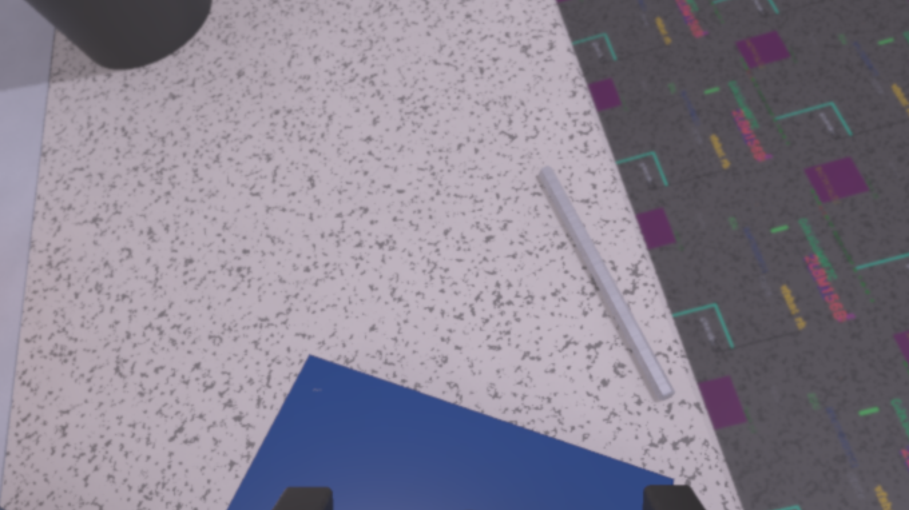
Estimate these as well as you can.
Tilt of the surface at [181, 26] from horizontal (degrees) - 83 deg
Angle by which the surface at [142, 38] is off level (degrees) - 83 deg
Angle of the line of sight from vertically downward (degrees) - 34 deg
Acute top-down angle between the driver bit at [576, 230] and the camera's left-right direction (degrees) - 71 deg
